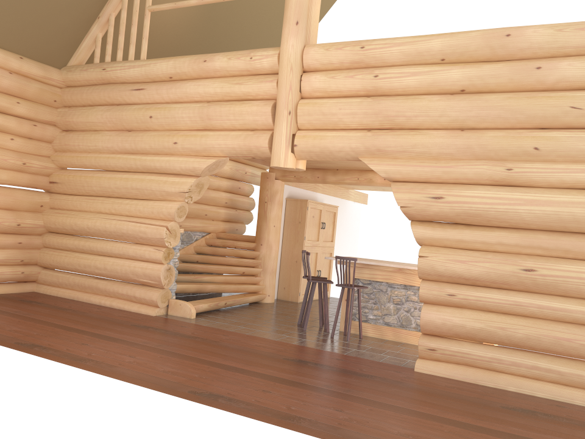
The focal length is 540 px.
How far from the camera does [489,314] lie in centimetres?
672

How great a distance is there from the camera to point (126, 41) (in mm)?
11243

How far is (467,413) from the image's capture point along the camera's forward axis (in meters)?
5.40

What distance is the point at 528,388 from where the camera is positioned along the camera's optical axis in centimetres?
636

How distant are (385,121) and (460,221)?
5.64 ft

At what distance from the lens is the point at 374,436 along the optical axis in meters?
4.55

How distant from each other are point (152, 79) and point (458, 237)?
6036mm

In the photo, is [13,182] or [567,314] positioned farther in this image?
[13,182]

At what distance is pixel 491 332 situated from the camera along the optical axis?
662 cm

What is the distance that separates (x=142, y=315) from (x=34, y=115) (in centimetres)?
441

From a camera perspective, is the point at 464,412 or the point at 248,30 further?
the point at 248,30

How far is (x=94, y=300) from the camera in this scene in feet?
32.0

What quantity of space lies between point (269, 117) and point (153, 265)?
3217mm

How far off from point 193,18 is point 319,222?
5493mm

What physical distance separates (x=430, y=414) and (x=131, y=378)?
3.02m

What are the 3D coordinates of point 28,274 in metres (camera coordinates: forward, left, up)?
(10.37, 5.08, -1.05)

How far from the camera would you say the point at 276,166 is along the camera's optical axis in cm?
811

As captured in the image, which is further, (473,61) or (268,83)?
(268,83)

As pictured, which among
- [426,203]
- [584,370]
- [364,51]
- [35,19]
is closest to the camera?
[584,370]

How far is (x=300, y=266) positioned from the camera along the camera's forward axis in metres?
12.6

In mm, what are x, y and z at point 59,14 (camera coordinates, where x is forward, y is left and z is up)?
(9866, 4245, 3723)

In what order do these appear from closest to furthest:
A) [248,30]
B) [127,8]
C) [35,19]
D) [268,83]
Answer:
[268,83] < [35,19] < [127,8] < [248,30]

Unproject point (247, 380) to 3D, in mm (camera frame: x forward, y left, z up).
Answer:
(5851, 493, -1744)
